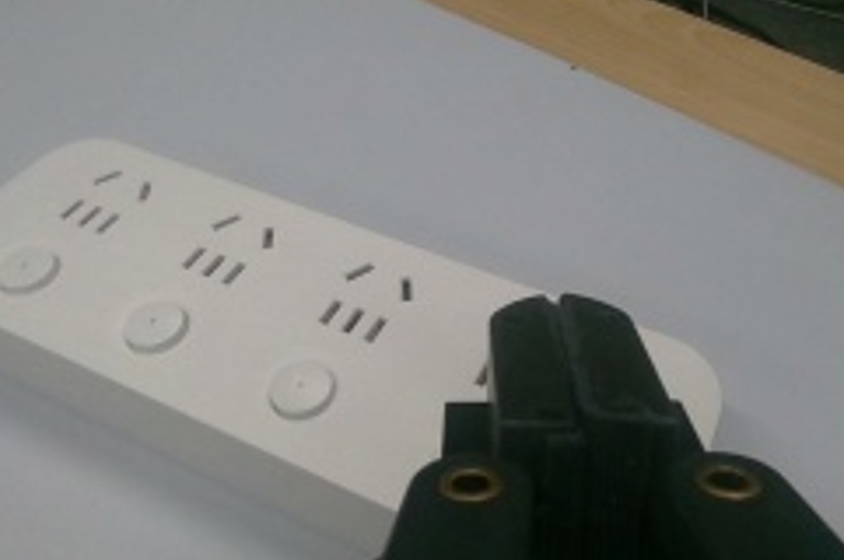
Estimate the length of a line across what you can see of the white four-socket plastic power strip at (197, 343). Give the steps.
Actual span ≈ 7.0 cm
Edges: (150, 443), (268, 196)
Span in pixels = √((268 - 150)² + (443 - 196)²) = 274 px
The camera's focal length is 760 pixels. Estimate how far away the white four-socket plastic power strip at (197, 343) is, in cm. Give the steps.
Distance from the camera = focal length · actual span / span in pixels = 760 · 7.0 / 274 = 19.4 cm
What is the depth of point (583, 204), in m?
0.250
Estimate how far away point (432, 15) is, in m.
0.322
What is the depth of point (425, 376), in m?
0.170
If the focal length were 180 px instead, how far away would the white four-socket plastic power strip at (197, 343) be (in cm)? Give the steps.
Distance from the camera = focal length · actual span / span in pixels = 180 · 7.0 / 274 = 4.6 cm
